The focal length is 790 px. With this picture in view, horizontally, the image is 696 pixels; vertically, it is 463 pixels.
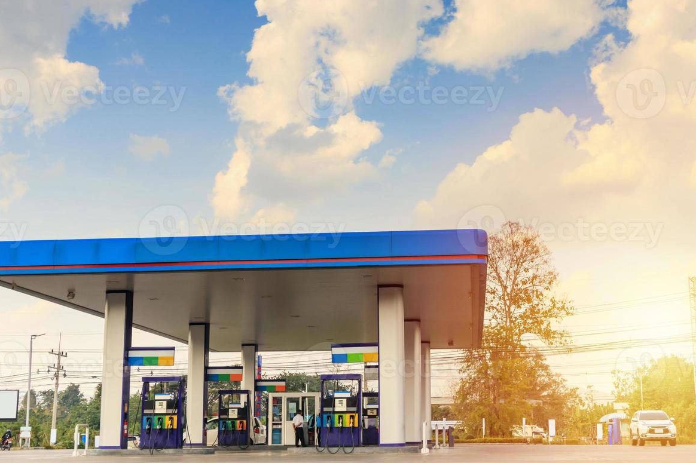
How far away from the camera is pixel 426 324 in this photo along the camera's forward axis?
35.1 meters

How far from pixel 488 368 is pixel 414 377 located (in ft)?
58.9

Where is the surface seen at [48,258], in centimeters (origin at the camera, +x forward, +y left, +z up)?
(2206, 829, -75)

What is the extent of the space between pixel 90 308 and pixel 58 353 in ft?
169

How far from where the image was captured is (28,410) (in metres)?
67.1

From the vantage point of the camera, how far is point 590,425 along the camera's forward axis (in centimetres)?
6333

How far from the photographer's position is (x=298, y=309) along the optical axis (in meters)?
30.7

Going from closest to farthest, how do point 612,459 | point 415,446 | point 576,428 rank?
point 612,459, point 415,446, point 576,428

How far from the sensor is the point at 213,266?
21.6 metres

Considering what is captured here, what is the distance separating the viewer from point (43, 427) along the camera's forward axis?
246ft

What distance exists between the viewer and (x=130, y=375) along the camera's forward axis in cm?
2488

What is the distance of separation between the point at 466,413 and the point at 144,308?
88.5ft

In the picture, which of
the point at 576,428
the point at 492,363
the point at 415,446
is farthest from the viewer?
the point at 576,428

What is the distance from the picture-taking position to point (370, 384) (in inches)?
1085

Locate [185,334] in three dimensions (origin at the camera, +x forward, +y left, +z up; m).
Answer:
(39.57, 8.13, -5.14)

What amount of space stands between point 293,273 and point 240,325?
13.8m

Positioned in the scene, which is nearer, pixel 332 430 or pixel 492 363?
pixel 332 430

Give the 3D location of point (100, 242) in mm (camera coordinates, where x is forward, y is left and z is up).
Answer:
(21942, 6821, -320)

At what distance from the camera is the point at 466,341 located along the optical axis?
42.3 metres

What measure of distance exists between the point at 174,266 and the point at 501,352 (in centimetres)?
3062

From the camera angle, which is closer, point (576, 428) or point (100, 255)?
point (100, 255)

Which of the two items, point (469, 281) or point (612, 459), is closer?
point (612, 459)

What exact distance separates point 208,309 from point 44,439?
4611cm
